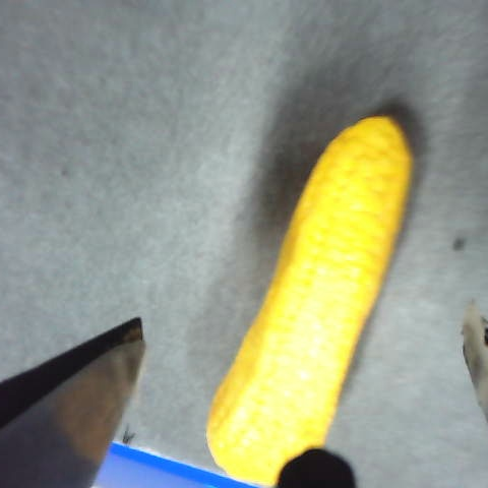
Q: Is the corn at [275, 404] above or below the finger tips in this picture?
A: In the picture, the corn at [275, 404] is below the finger tips.
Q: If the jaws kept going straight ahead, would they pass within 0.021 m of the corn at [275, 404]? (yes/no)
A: No.
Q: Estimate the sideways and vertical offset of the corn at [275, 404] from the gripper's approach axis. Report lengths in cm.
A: You'd move 1.1 cm left and 3.1 cm down.
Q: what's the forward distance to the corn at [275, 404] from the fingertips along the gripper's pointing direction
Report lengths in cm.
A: 0.6 cm in the pointing direction.
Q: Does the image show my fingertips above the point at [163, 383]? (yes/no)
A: Yes.
